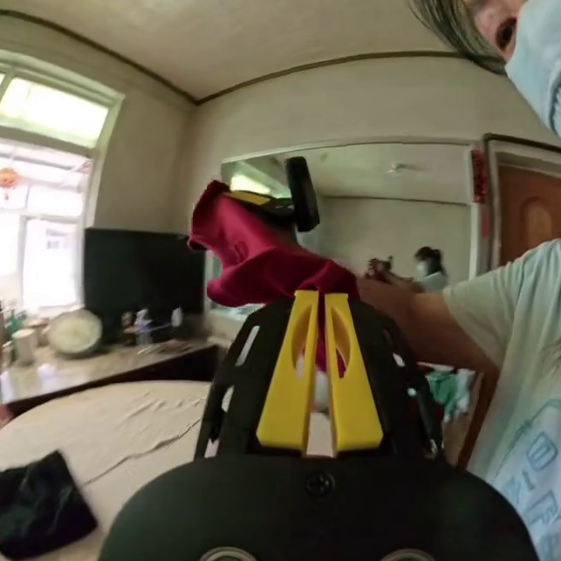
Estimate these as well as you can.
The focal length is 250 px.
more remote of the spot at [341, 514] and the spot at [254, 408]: The spot at [254, 408]
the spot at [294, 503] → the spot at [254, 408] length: 31 millimetres
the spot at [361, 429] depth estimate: 59 millimetres
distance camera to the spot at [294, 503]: 39 millimetres
